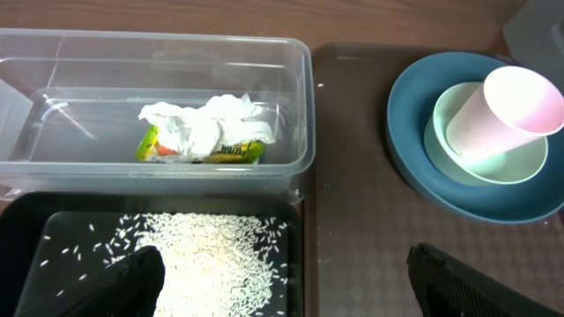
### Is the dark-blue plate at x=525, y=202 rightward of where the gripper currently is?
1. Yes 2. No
1. Yes

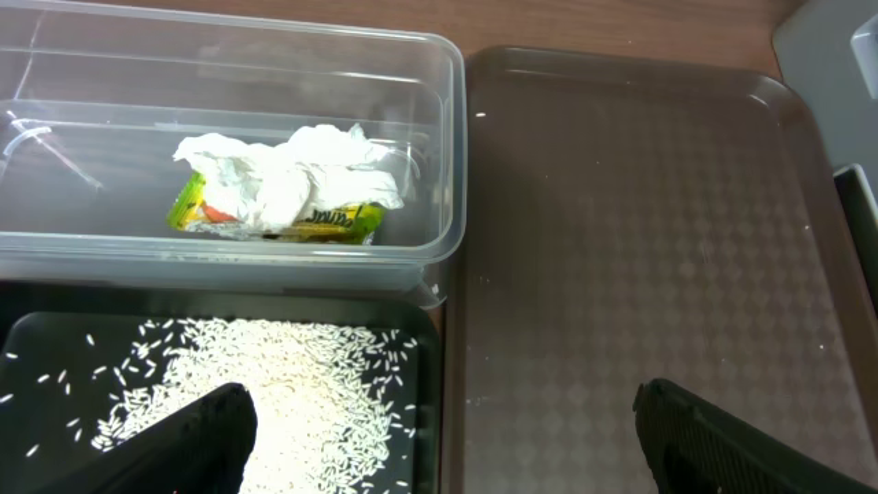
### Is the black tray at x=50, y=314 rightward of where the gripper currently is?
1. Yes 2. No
2. No

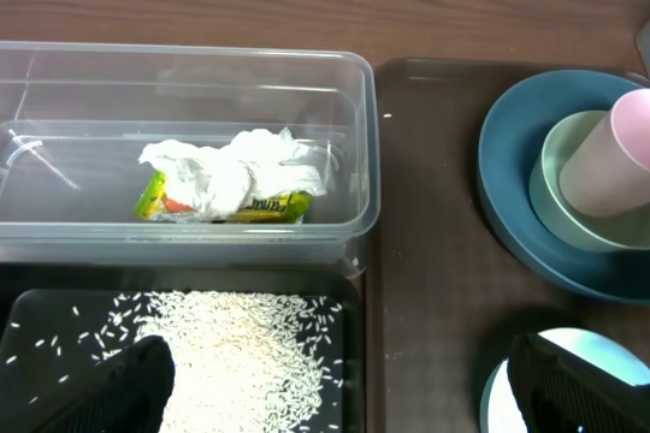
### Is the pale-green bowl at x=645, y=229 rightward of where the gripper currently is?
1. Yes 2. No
1. Yes

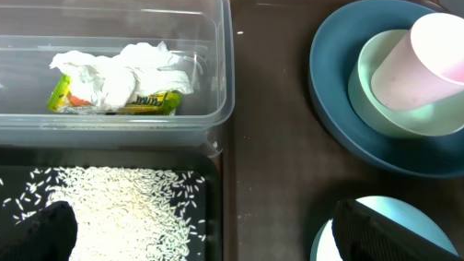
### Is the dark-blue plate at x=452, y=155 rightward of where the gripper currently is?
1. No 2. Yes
2. Yes

